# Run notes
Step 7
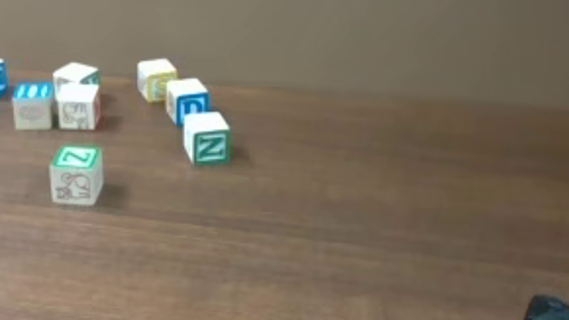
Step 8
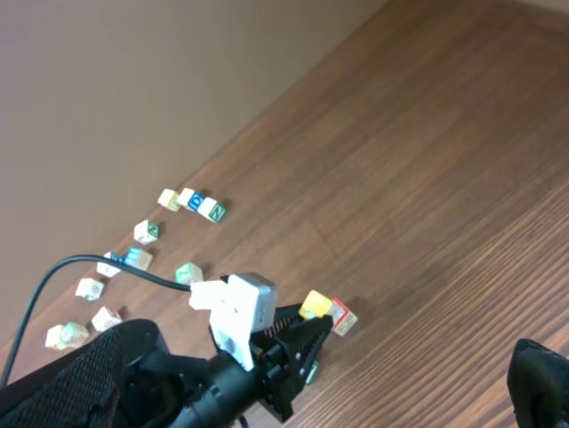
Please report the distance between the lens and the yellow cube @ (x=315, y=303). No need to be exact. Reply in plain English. The yellow cube @ (x=315, y=303) has a depth from the camera of 429 mm.
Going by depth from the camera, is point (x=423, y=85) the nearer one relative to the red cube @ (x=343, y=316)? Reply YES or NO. NO
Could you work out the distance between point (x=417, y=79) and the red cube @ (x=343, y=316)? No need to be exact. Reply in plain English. Point (x=417, y=79) and the red cube @ (x=343, y=316) are 413 mm apart.
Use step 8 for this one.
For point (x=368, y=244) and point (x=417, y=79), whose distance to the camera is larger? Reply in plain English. Of the two, point (x=368, y=244) and point (x=417, y=79), the farther is point (x=417, y=79).
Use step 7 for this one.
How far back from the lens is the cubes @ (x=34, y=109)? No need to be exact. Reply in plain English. The camera is separated from the cubes @ (x=34, y=109) by 523 mm.
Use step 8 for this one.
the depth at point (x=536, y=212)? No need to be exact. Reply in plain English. Point (x=536, y=212) appears at a camera distance of 446 mm.
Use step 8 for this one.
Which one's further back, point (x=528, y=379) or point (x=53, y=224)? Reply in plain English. Between point (x=528, y=379) and point (x=53, y=224), the greater distance from the camera belongs to point (x=53, y=224).
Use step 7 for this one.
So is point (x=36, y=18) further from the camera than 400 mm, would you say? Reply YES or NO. YES
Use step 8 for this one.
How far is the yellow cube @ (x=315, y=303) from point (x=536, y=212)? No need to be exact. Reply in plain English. The yellow cube @ (x=315, y=303) and point (x=536, y=212) sit about 280 mm from each other.
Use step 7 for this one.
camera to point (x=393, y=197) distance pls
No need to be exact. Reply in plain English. Point (x=393, y=197) is at a depth of 490 mm.
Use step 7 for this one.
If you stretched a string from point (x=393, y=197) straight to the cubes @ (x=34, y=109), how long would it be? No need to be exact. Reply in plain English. The estimated distance from the cubes @ (x=34, y=109) to point (x=393, y=197) is 303 mm.
